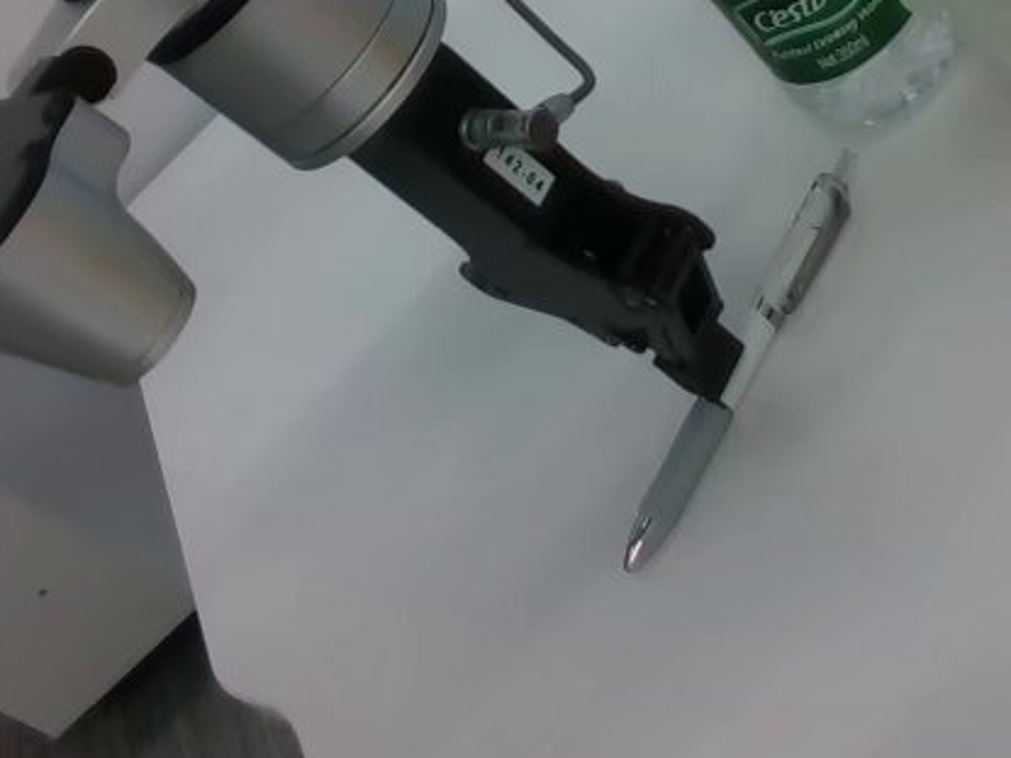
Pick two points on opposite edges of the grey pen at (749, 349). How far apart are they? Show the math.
Real span ~ 15.0 cm
Opposite edges: (628, 571), (854, 158)
Span in pixels = sqrt((854 - 628)**2 + (571 - 158)**2) = 471 px
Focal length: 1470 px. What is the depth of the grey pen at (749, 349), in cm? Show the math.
Depth = focal length * real span / span in pixels = 1470 * 15.0 / 471 = 46.8 cm
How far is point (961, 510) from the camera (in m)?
0.370
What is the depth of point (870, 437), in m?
0.403
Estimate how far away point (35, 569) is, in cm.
175.0
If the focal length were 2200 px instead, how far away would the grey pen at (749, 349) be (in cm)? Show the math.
Depth = focal length * real span / span in pixels = 2200 * 15.0 / 471 = 70.1 cm
